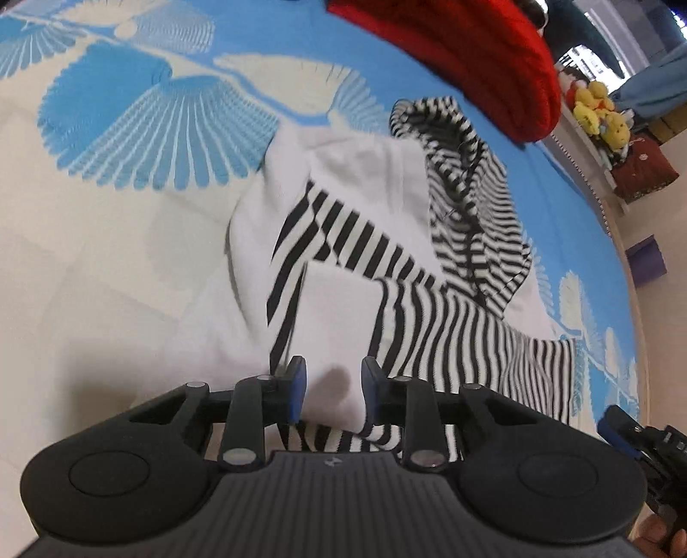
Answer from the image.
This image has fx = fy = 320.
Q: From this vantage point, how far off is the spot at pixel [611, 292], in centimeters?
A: Depth: 70.8 centimetres.
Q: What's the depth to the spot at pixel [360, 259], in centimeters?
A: Looks like 25.0 centimetres.
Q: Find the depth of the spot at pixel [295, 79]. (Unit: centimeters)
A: That's 29.6 centimetres.
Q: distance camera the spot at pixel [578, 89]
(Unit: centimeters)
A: About 90.6 centimetres.
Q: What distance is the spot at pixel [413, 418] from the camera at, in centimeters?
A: 7.8 centimetres or so.
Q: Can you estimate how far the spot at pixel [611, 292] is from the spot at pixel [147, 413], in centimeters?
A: It comes to 109.4 centimetres.
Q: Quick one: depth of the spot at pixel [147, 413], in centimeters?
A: Maybe 7.3 centimetres.
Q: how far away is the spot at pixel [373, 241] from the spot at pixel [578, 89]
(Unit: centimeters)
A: Roughly 149.6 centimetres.
